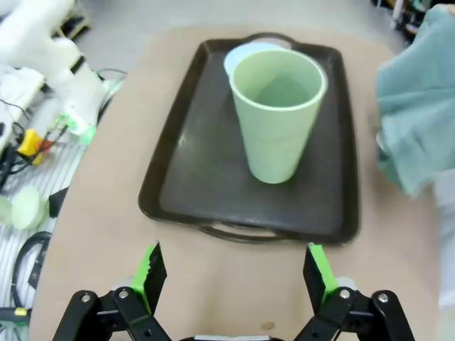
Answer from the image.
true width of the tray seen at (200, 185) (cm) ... 28.2
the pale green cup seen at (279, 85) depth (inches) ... 10.3
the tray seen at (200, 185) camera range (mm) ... 350
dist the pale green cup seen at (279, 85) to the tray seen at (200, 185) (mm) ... 169
